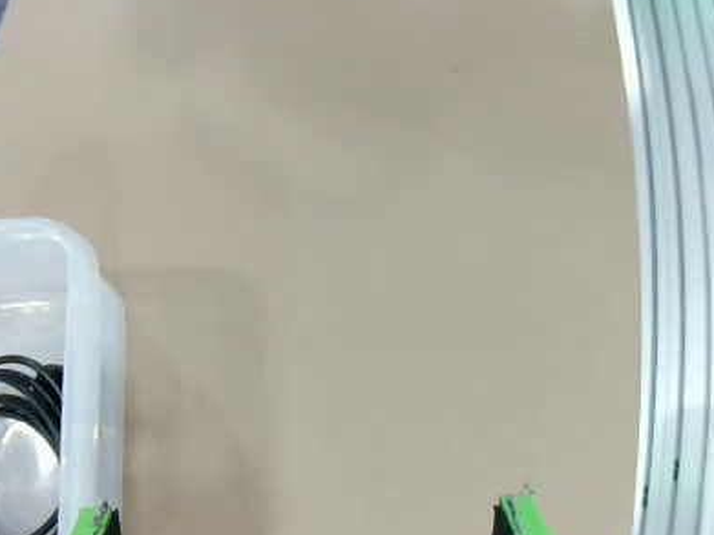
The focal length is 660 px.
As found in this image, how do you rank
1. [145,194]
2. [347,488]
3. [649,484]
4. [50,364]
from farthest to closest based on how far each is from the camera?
[649,484] → [145,194] → [50,364] → [347,488]

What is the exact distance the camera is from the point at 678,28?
0.692 m

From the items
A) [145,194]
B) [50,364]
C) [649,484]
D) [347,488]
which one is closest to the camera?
[347,488]

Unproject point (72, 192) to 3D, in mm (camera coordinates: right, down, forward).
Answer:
(-239, -67, 522)

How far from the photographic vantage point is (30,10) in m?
0.594

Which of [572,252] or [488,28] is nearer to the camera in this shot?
[572,252]

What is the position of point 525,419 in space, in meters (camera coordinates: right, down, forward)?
(0.117, 0.103, 0.439)

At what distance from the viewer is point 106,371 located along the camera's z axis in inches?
16.58

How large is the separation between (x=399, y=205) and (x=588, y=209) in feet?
0.473

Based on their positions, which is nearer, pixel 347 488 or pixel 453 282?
pixel 347 488

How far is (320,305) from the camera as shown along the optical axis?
0.474m

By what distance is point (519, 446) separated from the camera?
0.434 metres

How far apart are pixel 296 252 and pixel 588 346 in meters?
0.223

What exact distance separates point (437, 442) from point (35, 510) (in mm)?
305

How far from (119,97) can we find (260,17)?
0.467 ft

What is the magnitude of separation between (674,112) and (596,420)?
40.2cm

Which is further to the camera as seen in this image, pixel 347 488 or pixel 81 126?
pixel 81 126

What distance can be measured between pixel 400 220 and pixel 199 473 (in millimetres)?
235

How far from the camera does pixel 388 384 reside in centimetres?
45.4

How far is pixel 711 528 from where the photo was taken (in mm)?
530

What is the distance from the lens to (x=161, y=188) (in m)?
0.514

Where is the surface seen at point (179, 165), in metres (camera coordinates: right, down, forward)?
(-0.142, -0.084, 0.519)

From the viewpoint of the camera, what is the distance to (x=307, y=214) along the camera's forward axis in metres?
0.496
